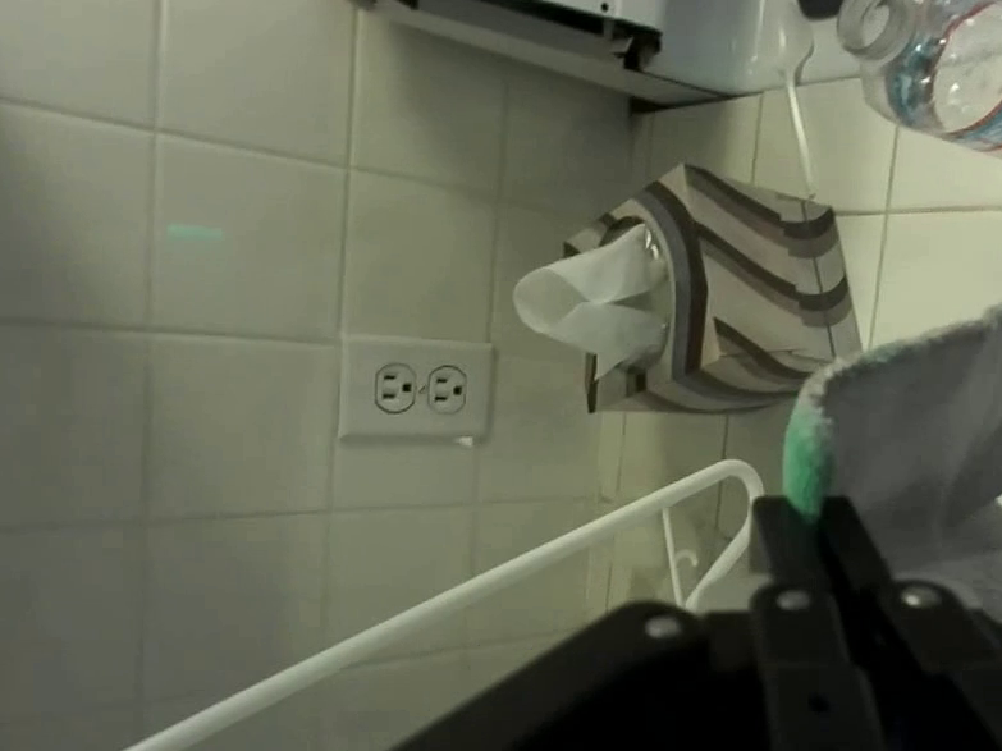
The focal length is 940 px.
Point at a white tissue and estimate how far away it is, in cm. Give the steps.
Position in the image: (568, 292)
Edge pixels: (575, 254), (620, 362)
Apparent size = √((620 - 575)² + (362 - 254)²) = 117 px
True size ≈ 6.5 cm
Distance from the camera = focal length · true size / apparent size = 940 · 6.5 / 117 = 52.2 cm
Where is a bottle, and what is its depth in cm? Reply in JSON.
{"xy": [989, 72], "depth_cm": 36.6}
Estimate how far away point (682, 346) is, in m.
0.50
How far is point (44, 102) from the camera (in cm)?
49.2
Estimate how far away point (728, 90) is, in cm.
65.6
